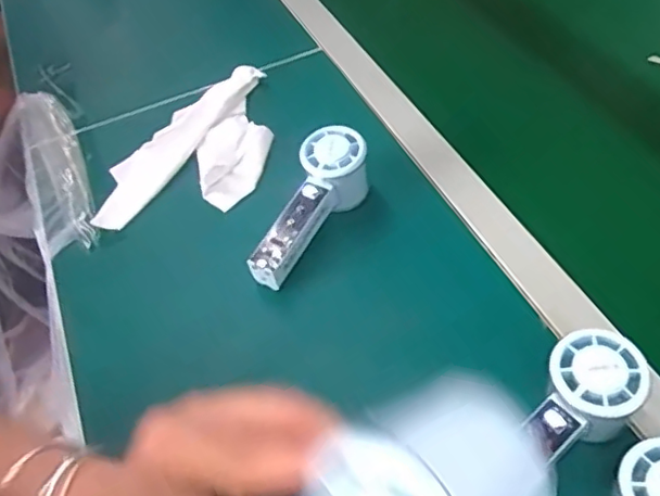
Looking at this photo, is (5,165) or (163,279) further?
(5,165)

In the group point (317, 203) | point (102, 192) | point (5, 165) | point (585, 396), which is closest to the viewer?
point (585, 396)

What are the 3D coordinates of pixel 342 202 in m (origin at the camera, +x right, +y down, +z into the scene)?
(0.011, -0.042, 0.582)

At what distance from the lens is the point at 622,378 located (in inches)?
16.26

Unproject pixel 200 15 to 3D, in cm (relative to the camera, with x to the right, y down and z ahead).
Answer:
(-28.1, -50.4, 136.8)

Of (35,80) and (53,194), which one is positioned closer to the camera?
(53,194)

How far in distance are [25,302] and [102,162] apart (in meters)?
0.345

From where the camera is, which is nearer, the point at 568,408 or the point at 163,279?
the point at 568,408

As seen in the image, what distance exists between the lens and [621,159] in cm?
111.0

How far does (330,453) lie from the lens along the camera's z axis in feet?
0.707

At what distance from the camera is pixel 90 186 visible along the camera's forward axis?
63.5 cm

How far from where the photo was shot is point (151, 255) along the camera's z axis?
58.7cm

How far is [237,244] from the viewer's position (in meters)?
0.586

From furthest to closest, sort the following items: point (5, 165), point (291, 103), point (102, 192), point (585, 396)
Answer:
point (5, 165), point (291, 103), point (102, 192), point (585, 396)

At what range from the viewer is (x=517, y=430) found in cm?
21.0

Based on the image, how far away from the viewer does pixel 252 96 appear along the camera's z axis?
27.57 inches

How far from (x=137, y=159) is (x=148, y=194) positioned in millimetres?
49

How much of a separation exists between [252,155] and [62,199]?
190 millimetres

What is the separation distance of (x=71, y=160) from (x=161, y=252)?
0.165 metres

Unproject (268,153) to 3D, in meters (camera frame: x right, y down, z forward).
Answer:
(-0.063, -0.096, 0.652)

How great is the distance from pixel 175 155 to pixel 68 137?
0.435ft

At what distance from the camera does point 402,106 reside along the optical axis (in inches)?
27.79

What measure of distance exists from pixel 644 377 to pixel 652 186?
2.730 ft
